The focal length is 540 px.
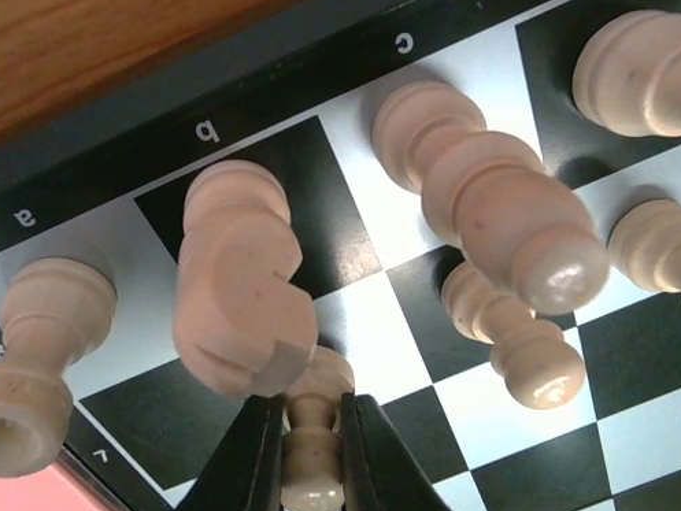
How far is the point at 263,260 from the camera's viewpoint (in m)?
0.06

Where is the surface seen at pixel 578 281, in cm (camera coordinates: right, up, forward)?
(2.2, -0.2, 5.1)

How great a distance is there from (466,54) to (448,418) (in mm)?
78

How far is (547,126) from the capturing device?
0.290ft

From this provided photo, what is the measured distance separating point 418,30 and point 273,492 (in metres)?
0.07

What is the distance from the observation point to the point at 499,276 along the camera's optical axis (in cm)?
5.4

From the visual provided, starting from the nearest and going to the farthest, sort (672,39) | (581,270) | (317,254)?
(581,270), (672,39), (317,254)

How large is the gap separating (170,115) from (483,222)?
0.157 ft

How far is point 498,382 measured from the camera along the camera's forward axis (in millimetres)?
117

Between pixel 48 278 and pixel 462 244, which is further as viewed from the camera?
pixel 48 278

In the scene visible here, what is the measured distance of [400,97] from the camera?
0.08 m

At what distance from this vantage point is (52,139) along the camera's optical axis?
0.248ft

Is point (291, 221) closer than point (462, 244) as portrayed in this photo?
No

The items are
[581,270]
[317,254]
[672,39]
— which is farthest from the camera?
[317,254]

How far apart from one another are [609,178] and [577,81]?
0.069 feet

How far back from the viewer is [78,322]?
0.08 metres

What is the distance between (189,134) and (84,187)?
18 millimetres

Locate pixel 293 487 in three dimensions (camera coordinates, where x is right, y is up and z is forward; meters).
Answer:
(-0.007, -0.033, 0.078)

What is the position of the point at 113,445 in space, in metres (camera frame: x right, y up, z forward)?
(-0.046, -0.039, 0.108)

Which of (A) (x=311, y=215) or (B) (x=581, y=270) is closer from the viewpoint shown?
(B) (x=581, y=270)

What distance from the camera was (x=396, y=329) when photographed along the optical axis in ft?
0.34

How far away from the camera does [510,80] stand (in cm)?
8.3
